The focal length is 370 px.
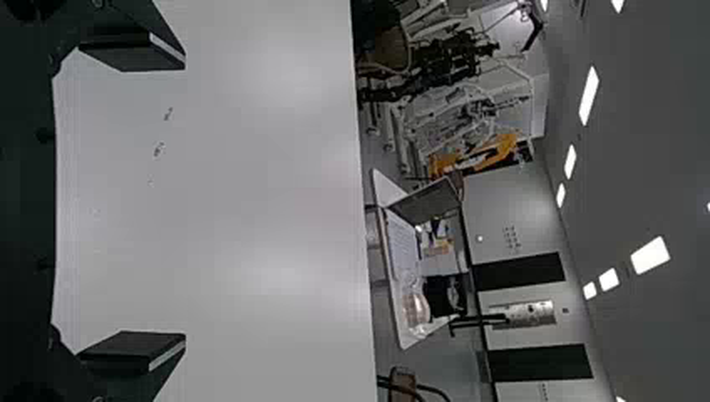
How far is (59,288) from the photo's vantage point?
0.207 meters

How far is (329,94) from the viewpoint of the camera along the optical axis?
27.63 inches

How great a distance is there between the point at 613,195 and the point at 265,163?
248.45 inches

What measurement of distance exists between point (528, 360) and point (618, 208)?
572.6cm

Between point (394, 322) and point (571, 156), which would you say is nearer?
point (394, 322)

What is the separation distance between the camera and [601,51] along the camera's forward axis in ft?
15.050

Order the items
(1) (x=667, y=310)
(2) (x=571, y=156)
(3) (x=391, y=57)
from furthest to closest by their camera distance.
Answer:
(2) (x=571, y=156), (1) (x=667, y=310), (3) (x=391, y=57)

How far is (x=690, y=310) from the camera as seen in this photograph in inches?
150.38

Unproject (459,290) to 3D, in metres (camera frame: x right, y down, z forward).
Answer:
(0.432, 0.399, 1.585)

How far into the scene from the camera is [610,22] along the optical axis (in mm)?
4143

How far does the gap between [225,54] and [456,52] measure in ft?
10.091

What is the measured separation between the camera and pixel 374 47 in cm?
237.5

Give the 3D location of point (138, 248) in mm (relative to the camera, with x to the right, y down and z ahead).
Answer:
(-158, 35, 256)

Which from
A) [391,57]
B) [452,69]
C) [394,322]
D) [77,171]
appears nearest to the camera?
[77,171]

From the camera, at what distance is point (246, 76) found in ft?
1.447

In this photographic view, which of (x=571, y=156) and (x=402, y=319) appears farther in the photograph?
(x=571, y=156)

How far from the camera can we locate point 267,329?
0.372 meters

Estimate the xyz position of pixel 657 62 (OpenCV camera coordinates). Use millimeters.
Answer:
(2796, -1289, 3402)

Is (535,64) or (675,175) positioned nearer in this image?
(675,175)

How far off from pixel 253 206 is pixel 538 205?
10.604 metres

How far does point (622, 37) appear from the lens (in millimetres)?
3961

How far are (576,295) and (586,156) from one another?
182.42 inches

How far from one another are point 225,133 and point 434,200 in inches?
39.85
